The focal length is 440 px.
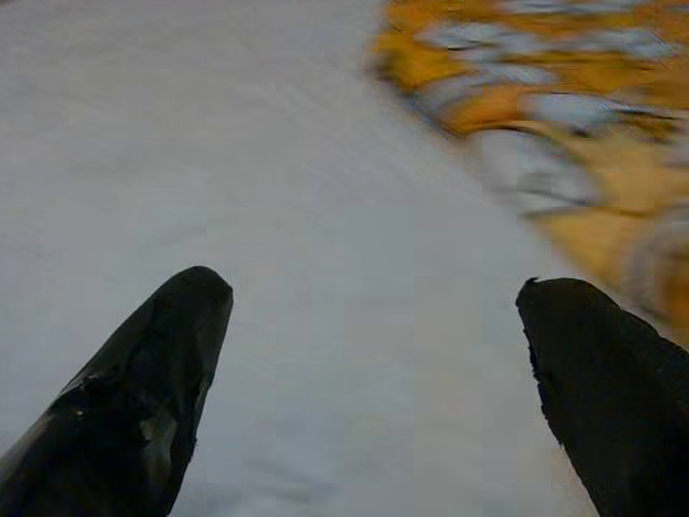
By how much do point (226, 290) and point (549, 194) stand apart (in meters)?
0.345

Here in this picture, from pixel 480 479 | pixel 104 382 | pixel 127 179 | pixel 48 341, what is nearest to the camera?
pixel 104 382

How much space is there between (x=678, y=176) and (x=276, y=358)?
1.084ft

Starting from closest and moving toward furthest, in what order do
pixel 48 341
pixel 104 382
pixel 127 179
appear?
1. pixel 104 382
2. pixel 48 341
3. pixel 127 179

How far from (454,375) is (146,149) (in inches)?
16.04

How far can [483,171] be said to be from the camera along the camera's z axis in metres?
0.427

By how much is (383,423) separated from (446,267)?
0.134 meters

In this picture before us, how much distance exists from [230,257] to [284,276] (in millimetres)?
50

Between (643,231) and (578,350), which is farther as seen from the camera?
(643,231)

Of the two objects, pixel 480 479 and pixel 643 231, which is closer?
pixel 480 479

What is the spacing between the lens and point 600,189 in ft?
1.172

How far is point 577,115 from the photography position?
40.3 centimetres

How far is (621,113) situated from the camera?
399mm

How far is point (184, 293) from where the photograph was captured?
0.087 metres

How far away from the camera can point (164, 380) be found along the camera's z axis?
0.067m

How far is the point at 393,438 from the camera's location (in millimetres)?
245

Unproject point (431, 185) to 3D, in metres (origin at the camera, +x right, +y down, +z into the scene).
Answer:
(0.083, -0.065, 0.417)

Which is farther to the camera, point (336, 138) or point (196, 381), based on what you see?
point (336, 138)

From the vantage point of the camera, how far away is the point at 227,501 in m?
0.236

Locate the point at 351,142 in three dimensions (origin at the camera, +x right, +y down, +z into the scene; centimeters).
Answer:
(0.8, -12.3, 48.6)

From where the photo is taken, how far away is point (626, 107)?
1.360 feet

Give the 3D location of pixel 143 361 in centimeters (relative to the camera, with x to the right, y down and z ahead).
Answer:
(-3.0, 1.6, 6.6)

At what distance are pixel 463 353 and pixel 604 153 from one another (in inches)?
9.08
